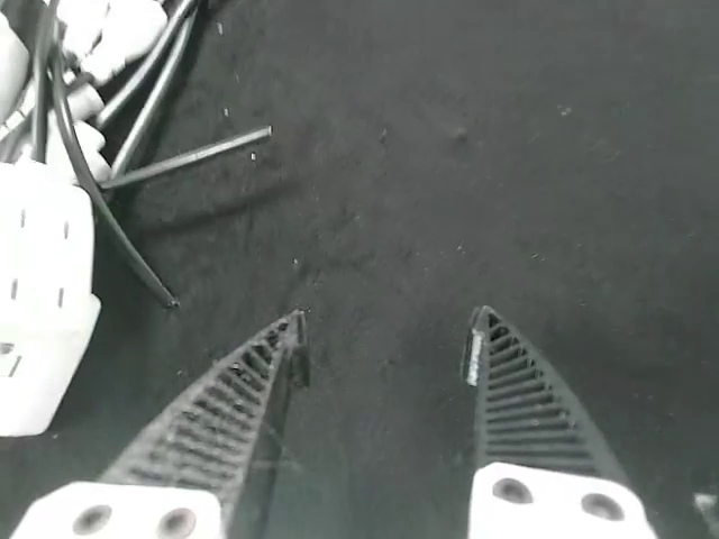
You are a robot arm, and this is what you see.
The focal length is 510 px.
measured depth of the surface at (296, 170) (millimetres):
195
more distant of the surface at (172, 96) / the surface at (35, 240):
surface at (172, 96)
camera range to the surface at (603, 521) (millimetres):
73
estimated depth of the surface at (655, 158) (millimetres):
190
